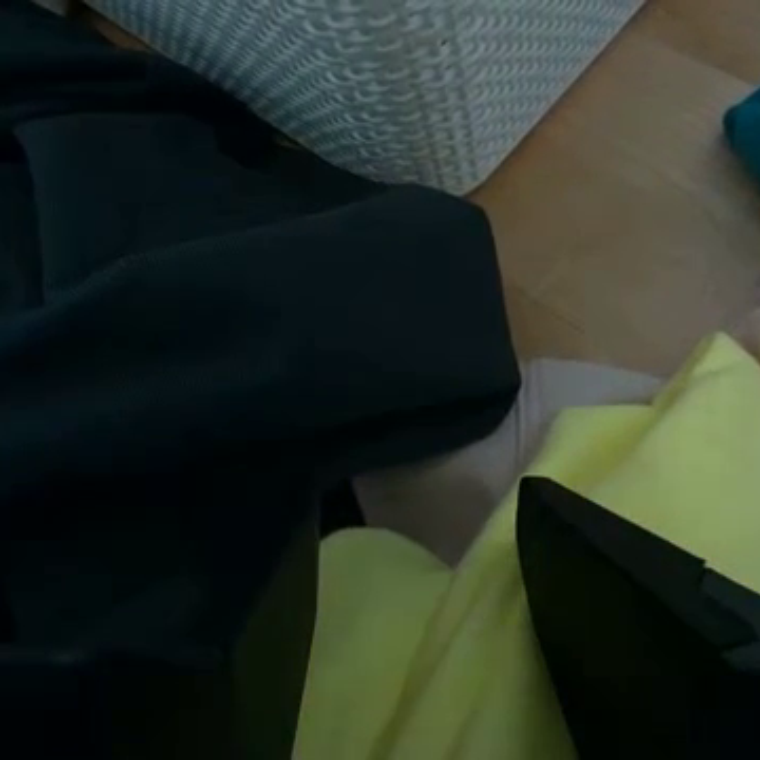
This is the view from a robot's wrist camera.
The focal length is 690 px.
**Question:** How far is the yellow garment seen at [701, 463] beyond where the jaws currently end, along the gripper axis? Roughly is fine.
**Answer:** 1 centimeter.

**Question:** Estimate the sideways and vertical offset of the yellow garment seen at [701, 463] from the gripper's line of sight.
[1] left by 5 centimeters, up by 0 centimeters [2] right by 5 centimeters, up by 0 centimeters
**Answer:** 2

